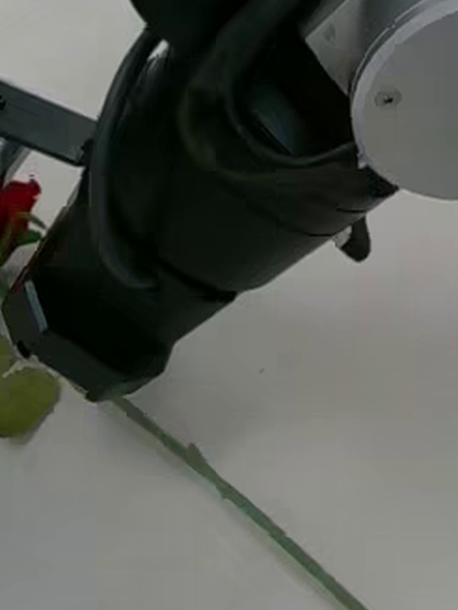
### From this vantage point, how far off is the spot at (280, 203)?
213 millimeters

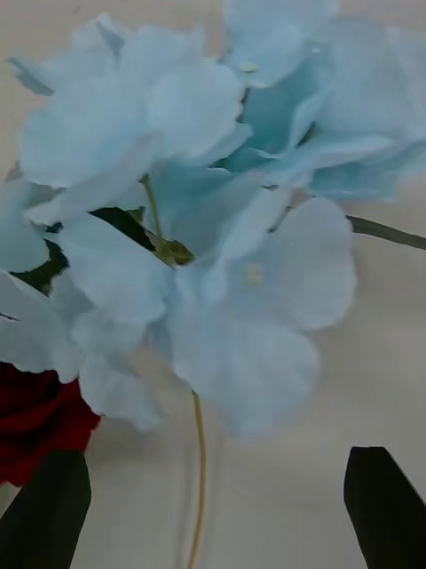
### From this vantage point, how far off is the spot at (412, 262)?
170 millimeters

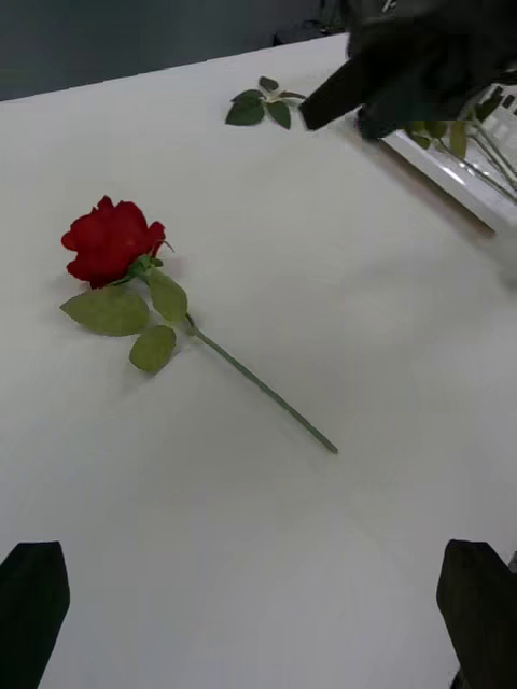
### From this vantage point, how far off is the spot at (333, 504)?
354 millimeters

